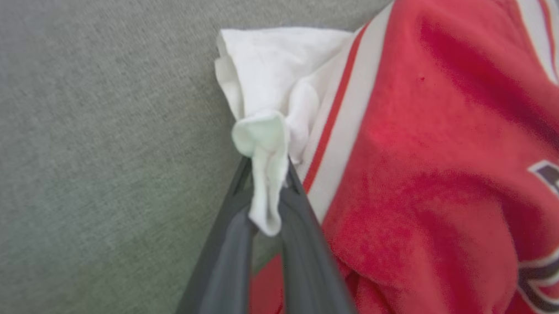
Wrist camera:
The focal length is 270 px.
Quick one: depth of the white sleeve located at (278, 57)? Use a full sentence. By my estimate, the white sleeve located at (278, 57) is 11.9 centimetres from the camera.
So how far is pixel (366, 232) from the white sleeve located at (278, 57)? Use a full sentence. The white sleeve located at (278, 57) lies at a distance from pixel (366, 232) of about 8.0 centimetres.
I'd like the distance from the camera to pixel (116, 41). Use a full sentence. Relative to the camera, pixel (116, 41) sits at a depth of 10.9 centimetres.
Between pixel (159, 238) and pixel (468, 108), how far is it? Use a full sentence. The segment joining pixel (468, 108) and pixel (159, 238) has a length of 13.0 centimetres.
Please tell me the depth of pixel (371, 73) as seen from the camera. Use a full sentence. From the viewpoint of this photo, pixel (371, 73) is 10.3 centimetres away.
